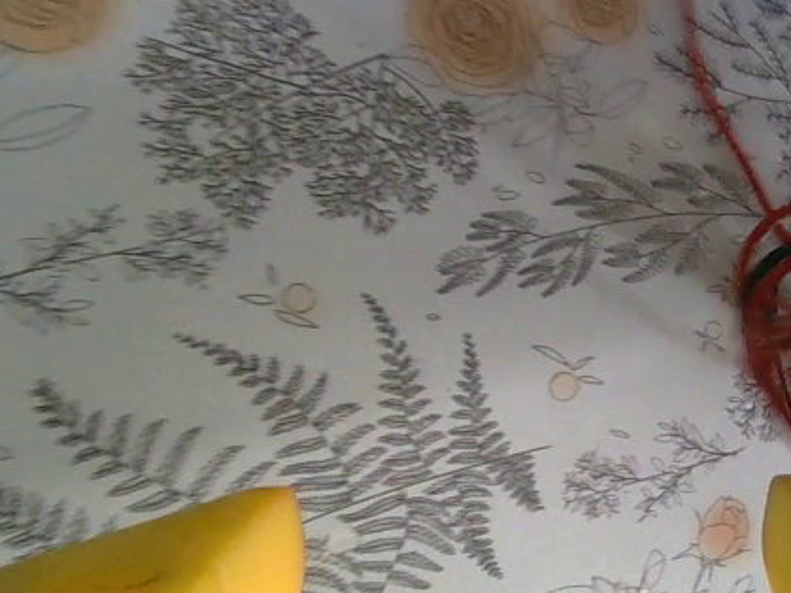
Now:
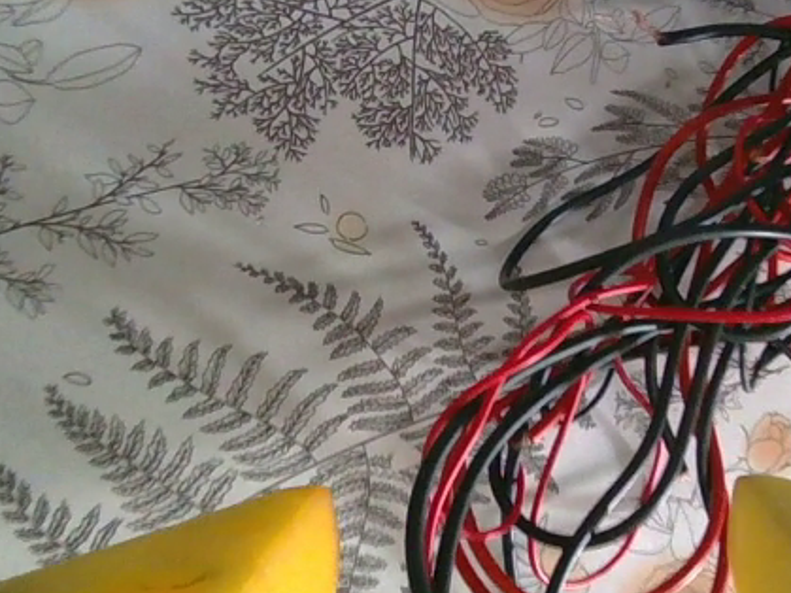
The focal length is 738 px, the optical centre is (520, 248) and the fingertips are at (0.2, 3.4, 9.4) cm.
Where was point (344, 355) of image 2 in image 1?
[284, 432]
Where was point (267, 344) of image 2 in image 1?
[203, 419]
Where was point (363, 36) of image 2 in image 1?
[321, 104]
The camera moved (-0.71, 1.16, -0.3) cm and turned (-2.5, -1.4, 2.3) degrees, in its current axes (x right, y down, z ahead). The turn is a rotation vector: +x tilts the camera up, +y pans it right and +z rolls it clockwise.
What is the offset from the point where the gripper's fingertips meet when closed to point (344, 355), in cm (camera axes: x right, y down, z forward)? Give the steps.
In image 1: (284, 432)
Lens distortion: small
Corrected for the turn = (284, 432) rotated by (2.5, 1.4, -2.3) degrees = (313, 406)
Parallax in y = 406 - 355 = 51 px
Pixels from centre = 406 - 248 = 158 px
Depth = (focal length × move down - pixels from centre × move ahead) / parallax = (738 × 1.16 - 158 × (-0.3)) / 51 = (856.08 - (-47.4)) / 51 = 903.48 / 51 = 17.7 cm
Right of the camera = (x - centre x) × depth / focal length = (344 - 520) × 17.7 / 738 = -4.2 cm
Down from the camera = (y - centre y) × depth / focal length = (355 - 248) × 17.7 / 738 = 2.6 cm
From the fingertips = (right, down, depth) - fingertips = (-4.2, 2.6, 17.7) - (0.2, 3.4, 9.4) = (-4.4, -0.8, 8.3) cm
Between the fingers? no
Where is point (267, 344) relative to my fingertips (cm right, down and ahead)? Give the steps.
In image 1: (203, 419)
Lens distortion: small
Corrected for the turn = (203, 419) rotated by (2.5, 1.4, -2.3) degrees = (233, 396)
Parallax in y = 396 - 344 = 52 px
Pixels from centre = 396 - 248 = 148 px
Depth = (focal length × move down - pixels from centre × move ahead) / parallax = (738 × 1.16 - 148 × (-0.3)) / 52 = (856.08 - (-44.4)) / 52 = 900.48 / 52 = 17.3 cm
Right of the camera = (x - centre x) × depth / focal length = (267 - 520) × 17.3 / 738 = -5.9 cm
Down from the camera = (y - centre y) × depth / focal length = (344 - 248) × 17.3 / 738 = 2.3 cm
From the fingertips = (right, down, depth) - fingertips = (-5.9, 2.3, 17.3) - (0.2, 3.4, 9.4) = (-6.1, -1.1, 7.9) cm
Between the fingers? no
